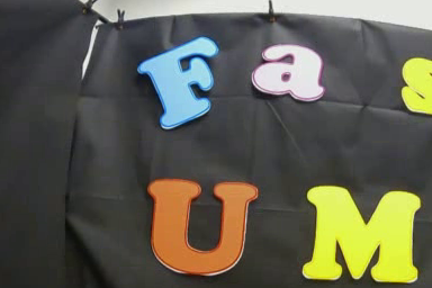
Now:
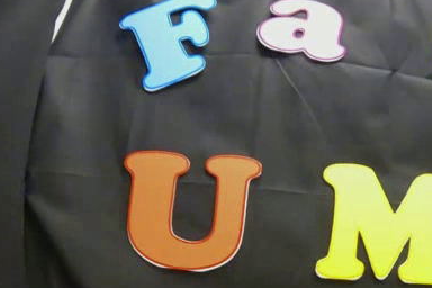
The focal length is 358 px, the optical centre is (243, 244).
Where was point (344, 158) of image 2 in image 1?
[324, 181]
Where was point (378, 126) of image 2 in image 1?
[352, 153]
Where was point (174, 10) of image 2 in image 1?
[183, 57]
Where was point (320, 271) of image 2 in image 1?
[306, 273]
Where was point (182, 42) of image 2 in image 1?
[191, 86]
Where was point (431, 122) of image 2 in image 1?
[397, 147]
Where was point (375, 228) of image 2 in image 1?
[350, 238]
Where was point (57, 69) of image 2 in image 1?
[87, 108]
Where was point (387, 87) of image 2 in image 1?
[359, 119]
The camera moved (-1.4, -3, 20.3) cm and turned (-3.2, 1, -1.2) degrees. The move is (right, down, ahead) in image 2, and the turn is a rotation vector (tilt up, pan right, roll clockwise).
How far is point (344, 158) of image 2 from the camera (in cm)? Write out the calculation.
In image 1: (324, 181)
Lens distortion: too large to triangulate
Depth by eye ≈ 79.9 cm
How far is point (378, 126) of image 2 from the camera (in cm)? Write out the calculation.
In image 1: (352, 153)
Lens distortion: too large to triangulate
Depth by eye ≈ 78.7 cm
